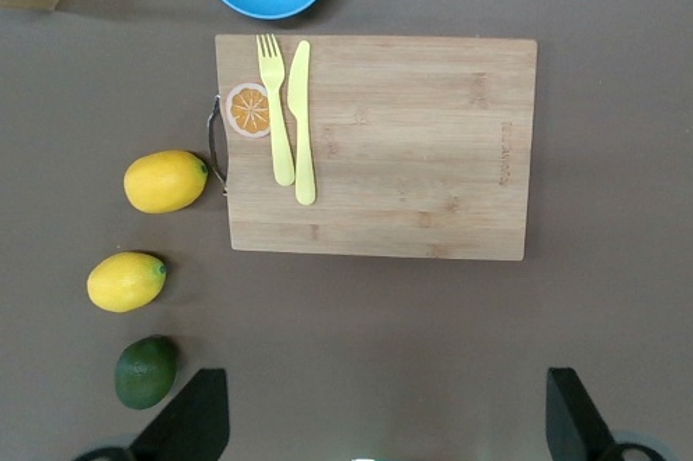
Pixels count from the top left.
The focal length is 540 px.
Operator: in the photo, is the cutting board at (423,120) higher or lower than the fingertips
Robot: The cutting board at (423,120) is higher in the photo.
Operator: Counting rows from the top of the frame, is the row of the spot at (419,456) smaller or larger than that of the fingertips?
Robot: The row number is larger for the spot at (419,456).
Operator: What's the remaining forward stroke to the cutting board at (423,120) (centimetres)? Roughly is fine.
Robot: 40 centimetres in the pointing direction.
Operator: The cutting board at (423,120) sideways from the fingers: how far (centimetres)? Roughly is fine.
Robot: Probably 1 centimetre right.
